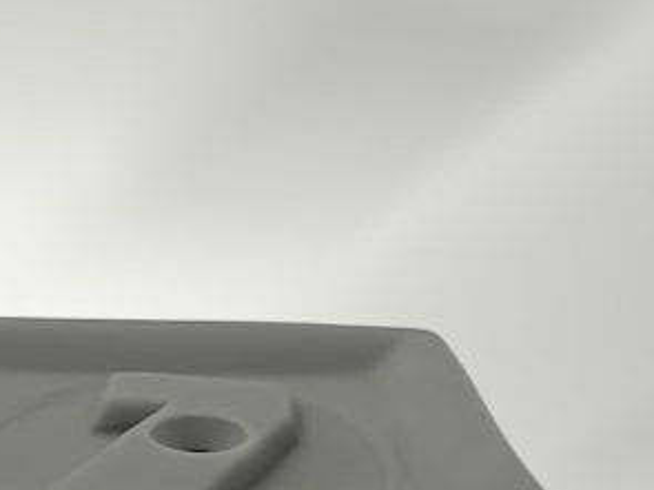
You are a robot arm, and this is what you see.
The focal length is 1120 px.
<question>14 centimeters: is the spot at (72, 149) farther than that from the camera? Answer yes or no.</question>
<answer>Yes</answer>
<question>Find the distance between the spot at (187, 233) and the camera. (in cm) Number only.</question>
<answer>25.7</answer>
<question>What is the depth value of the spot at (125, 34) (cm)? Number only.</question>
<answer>24.6</answer>
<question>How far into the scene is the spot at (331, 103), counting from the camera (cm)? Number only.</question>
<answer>25.4</answer>
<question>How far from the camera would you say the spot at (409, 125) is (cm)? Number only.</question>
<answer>25.6</answer>
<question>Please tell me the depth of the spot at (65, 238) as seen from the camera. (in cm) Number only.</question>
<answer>25.4</answer>
